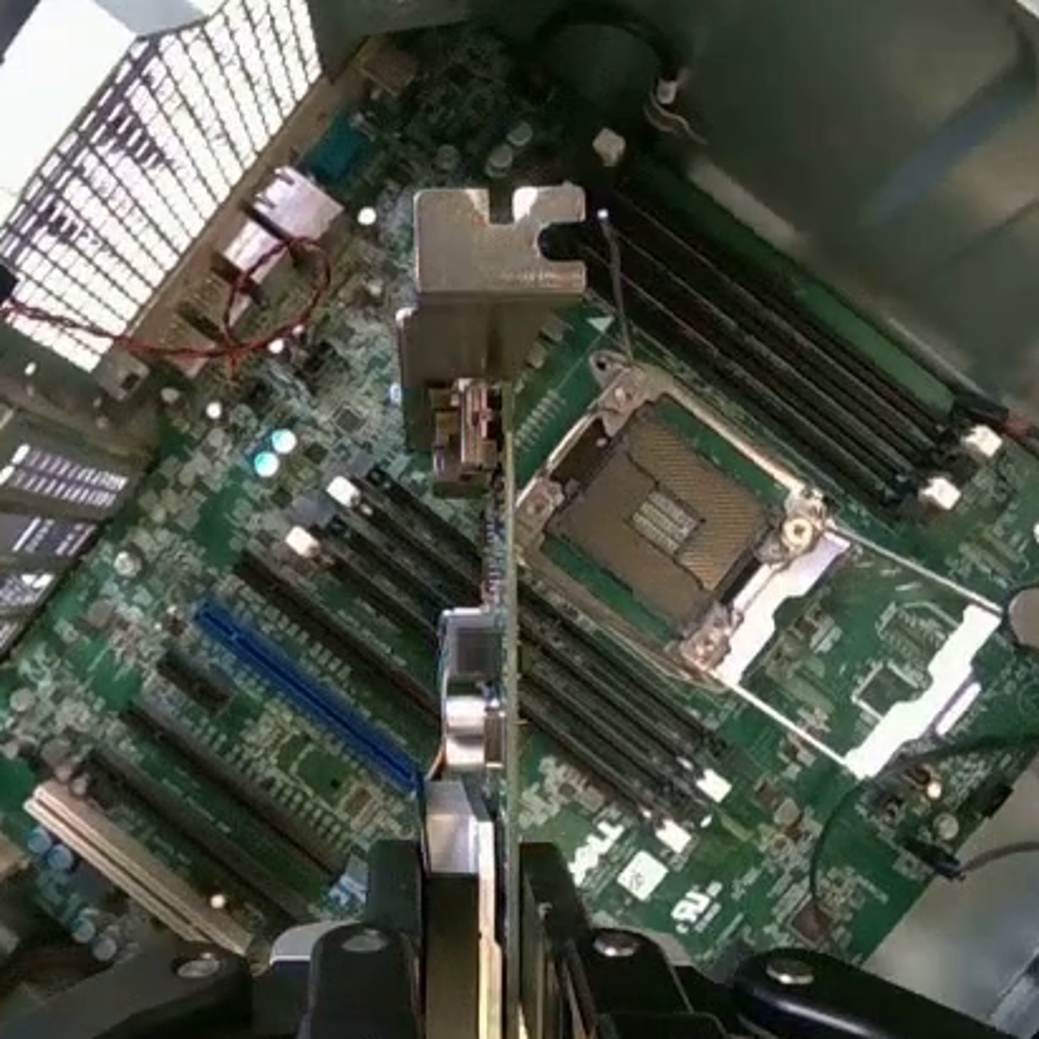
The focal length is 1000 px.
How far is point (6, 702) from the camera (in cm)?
33.5
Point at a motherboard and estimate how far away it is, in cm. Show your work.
Pixel: (798, 576)
Endpoints: (161, 381), (874, 944)
Size in pixels = √((874 − 161)² + (944 − 381)²) = 908 px
Physical size ≈ 29.5 cm
Depth = focal length × physical size / size in pixels = 1000 × 29.5 / 908 = 32.5 cm
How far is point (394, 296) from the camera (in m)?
0.32
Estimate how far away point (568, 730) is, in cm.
32.1
